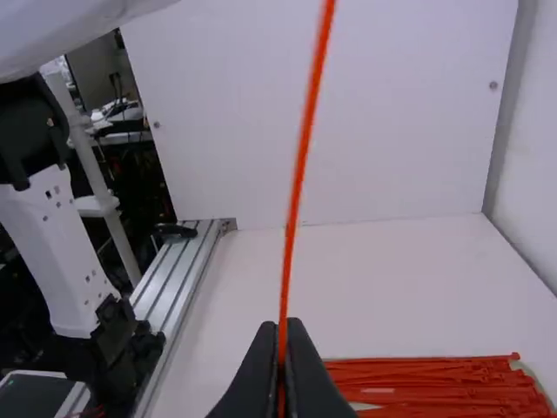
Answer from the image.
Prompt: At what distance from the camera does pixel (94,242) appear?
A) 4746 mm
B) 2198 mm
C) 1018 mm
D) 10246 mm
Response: B

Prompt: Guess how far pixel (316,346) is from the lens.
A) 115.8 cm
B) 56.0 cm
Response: B

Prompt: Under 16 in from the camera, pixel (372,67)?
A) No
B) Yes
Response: A

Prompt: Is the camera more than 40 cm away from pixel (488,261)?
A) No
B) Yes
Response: B

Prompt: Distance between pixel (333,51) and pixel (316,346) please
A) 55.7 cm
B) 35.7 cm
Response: A

